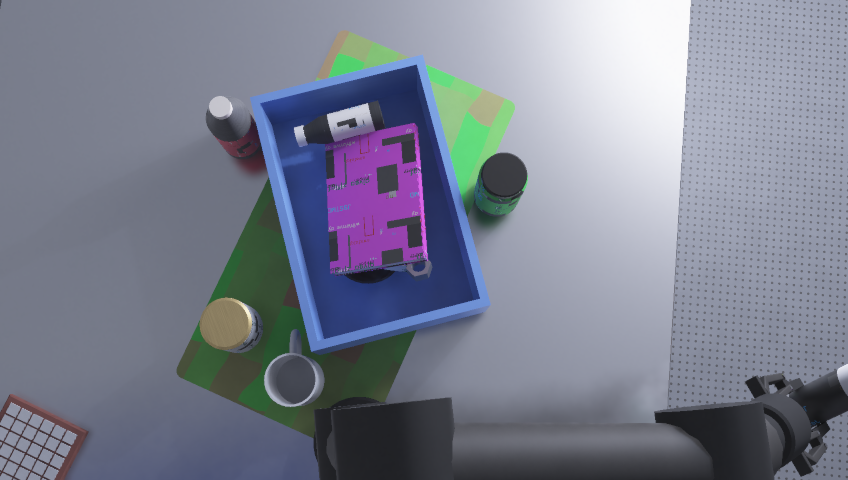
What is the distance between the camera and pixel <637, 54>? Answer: 1.56 meters
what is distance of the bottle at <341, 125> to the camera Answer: 1.43 meters
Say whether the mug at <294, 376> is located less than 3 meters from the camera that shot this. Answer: Yep
